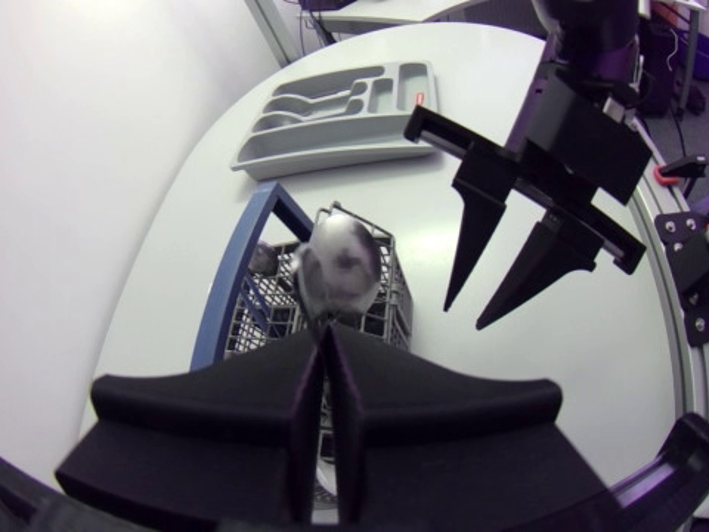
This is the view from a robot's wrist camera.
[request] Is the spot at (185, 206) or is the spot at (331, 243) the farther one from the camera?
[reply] the spot at (185, 206)
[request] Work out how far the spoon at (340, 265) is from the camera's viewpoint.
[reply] approximately 18.3 cm
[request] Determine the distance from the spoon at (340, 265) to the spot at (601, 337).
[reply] approximately 29.8 cm
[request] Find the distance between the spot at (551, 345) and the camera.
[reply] approximately 29.8 cm
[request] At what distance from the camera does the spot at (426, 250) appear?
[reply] approximately 40.4 cm
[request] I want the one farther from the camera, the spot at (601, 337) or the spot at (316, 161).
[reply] the spot at (316, 161)
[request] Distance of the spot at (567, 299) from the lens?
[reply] approximately 31.3 cm
